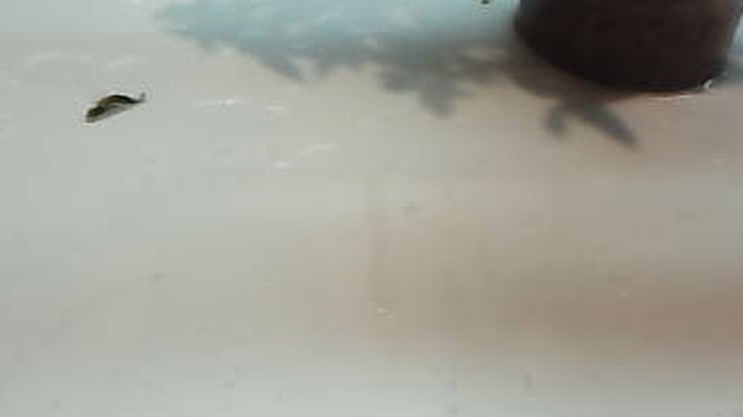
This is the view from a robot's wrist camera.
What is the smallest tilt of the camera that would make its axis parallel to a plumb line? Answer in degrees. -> 50 deg
